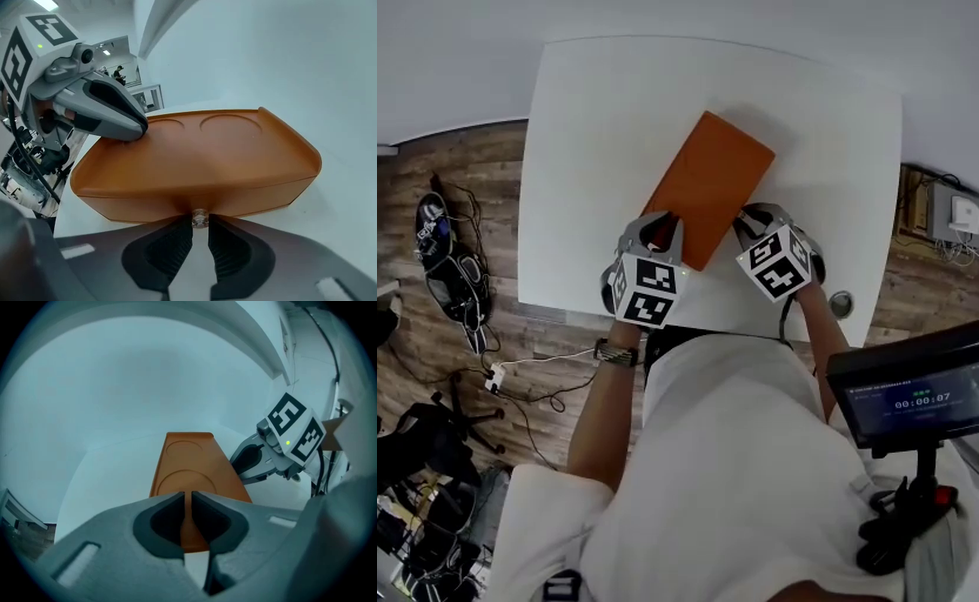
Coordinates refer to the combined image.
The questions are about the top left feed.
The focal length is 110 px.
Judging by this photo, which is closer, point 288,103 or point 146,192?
point 146,192

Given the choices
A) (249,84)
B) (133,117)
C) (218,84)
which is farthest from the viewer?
(218,84)

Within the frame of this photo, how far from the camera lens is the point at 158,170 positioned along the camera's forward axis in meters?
0.11

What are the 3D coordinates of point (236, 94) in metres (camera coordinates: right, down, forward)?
(0.216, -0.263, 0.473)

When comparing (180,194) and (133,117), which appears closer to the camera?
(180,194)

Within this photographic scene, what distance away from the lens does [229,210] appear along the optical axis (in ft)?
0.34

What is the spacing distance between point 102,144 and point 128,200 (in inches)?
3.70

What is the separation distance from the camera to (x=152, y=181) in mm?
99

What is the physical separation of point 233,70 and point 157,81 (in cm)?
178.6

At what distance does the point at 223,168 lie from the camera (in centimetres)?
9.7

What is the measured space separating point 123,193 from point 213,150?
9.6 cm

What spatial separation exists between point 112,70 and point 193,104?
14.466 ft

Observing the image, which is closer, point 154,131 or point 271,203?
point 271,203

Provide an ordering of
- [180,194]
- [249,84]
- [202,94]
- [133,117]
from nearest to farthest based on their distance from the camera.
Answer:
1. [180,194]
2. [133,117]
3. [249,84]
4. [202,94]

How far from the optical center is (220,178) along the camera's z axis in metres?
0.09

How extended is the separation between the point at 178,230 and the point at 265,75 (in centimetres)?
48.7

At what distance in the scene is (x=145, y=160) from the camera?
11.6cm

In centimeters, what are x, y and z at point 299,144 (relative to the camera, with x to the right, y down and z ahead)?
(13.1, -1.1, 9.9)

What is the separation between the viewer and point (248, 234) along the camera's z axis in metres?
0.06

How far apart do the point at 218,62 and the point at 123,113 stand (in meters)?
0.58

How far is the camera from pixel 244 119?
14.5 centimetres

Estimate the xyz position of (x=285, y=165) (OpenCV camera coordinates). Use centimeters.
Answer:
(9.7, 1.4, 8.9)

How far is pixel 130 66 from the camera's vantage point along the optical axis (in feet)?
12.26
